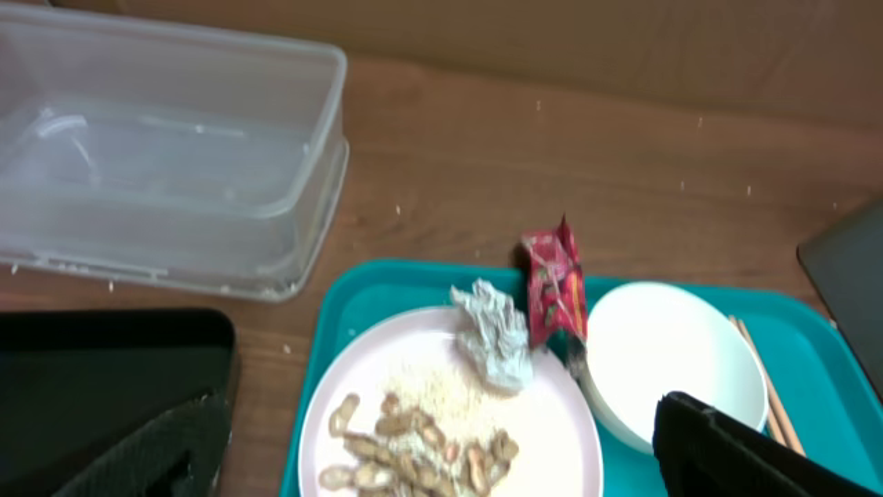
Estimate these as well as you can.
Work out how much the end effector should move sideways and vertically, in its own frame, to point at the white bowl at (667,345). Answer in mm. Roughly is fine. 160 millimeters to the right, 127 millimeters down
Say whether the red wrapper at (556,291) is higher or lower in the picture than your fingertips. higher
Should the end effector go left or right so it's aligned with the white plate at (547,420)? right
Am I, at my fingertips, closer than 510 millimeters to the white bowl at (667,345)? yes
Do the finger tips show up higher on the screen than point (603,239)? no
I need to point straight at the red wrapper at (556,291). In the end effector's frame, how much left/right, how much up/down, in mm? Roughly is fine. 77 millimeters to the right, 83 millimeters down
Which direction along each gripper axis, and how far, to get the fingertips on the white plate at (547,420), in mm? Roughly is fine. 72 millimeters to the right, 161 millimeters down, 148 millimeters forward
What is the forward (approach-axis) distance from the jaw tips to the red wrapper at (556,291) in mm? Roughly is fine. 184 millimeters
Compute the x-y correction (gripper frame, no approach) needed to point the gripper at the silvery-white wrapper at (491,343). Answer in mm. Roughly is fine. 34 millimeters to the right, 111 millimeters down
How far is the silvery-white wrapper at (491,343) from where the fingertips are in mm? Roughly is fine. 203 millimeters
